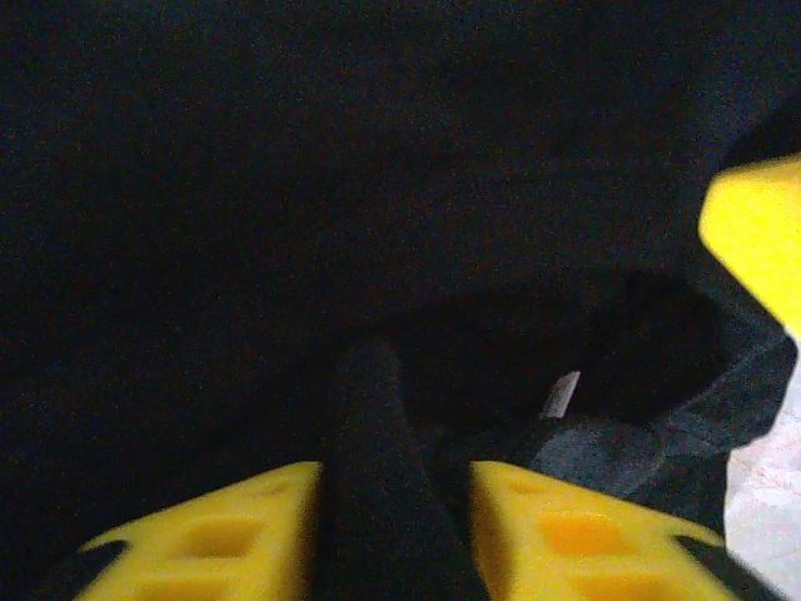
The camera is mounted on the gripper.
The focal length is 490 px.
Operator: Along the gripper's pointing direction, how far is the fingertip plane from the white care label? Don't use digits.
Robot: six centimetres
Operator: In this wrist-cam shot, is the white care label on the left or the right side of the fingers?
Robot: right
